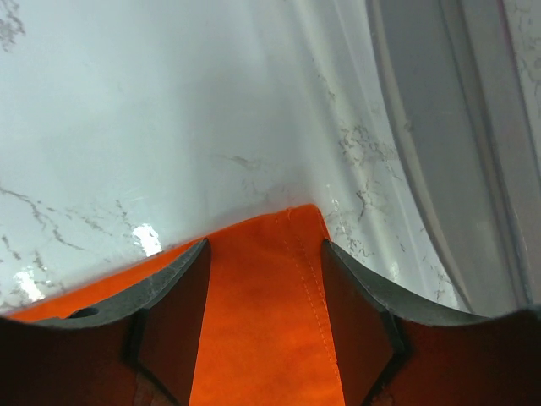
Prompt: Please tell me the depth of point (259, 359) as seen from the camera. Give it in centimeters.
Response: ~17.0 cm

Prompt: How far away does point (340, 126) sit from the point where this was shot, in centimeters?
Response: ~15.0 cm

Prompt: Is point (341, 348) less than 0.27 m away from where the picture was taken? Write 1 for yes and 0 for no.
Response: 1

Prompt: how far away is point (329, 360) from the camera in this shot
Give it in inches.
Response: ~6.8 in

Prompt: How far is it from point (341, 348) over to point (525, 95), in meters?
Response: ~0.142 m

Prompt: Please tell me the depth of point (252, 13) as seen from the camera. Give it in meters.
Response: ~0.138 m

